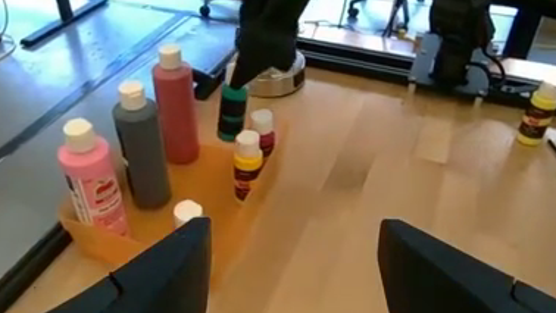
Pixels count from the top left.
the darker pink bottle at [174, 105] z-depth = 0.60 meters.
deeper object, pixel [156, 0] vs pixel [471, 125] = Pixel [156, 0].
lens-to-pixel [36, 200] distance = 1.75 meters.
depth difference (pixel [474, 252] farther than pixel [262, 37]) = 0.09 meters.
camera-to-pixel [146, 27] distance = 2.93 meters.
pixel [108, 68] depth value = 2.53 meters.
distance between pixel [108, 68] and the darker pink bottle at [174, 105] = 2.13 meters.
